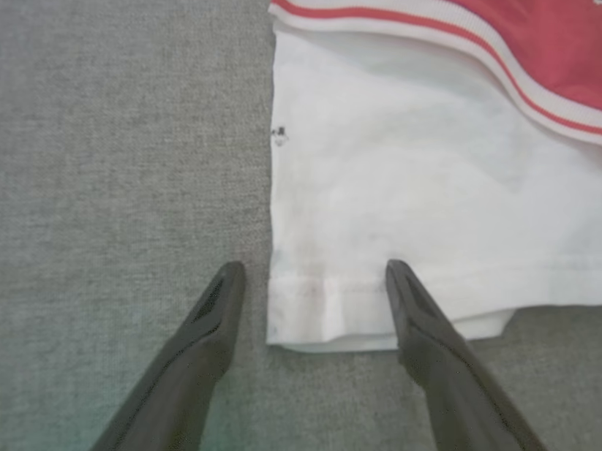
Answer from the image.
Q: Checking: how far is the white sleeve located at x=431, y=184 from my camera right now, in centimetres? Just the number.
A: 11.6
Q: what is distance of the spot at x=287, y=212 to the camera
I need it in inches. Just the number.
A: 4.2
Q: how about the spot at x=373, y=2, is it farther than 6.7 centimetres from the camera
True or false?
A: True
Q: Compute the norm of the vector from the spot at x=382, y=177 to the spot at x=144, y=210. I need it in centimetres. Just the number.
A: 7.2
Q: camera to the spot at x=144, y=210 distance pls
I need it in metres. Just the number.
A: 0.101
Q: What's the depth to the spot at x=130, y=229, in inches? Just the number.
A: 3.9
